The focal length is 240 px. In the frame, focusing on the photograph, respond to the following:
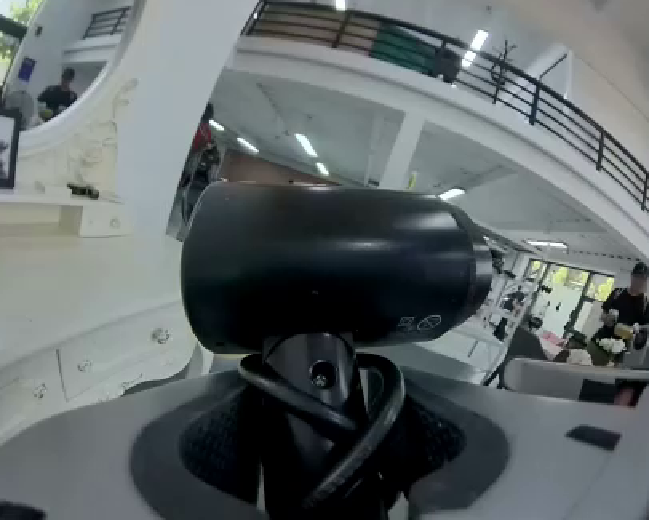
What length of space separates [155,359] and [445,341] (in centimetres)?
395.3

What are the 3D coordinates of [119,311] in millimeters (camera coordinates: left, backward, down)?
(322, -306, 84)

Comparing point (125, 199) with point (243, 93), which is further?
point (243, 93)

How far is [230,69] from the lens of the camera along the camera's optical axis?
2449 mm

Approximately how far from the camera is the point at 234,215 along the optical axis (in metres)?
0.089

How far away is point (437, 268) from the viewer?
0.097m

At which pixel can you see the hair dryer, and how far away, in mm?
(330, 269), 90 mm

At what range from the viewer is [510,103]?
228.5 cm

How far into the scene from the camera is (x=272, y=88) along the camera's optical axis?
293.9 centimetres

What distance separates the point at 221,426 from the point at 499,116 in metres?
3.241

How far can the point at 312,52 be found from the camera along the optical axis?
2.225 m

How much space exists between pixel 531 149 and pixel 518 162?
263mm

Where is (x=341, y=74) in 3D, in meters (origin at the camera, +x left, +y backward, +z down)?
(-0.206, -2.287, -2.072)

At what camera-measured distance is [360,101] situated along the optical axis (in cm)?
244.4

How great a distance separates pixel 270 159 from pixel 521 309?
5.787 m

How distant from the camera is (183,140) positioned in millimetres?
776

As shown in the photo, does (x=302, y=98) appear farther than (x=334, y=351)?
Yes

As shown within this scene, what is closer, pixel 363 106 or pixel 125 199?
pixel 125 199
